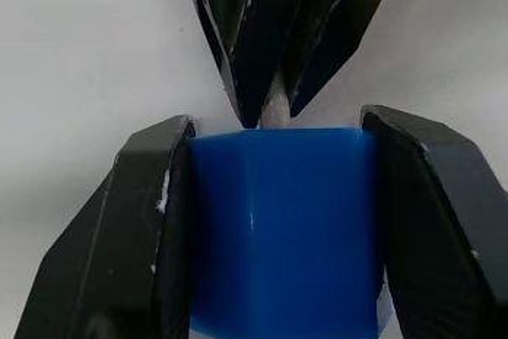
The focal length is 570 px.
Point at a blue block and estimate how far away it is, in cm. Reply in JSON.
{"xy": [288, 271], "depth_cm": 7.5}
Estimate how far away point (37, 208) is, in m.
0.100
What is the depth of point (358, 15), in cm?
7.9
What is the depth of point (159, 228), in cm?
6.6
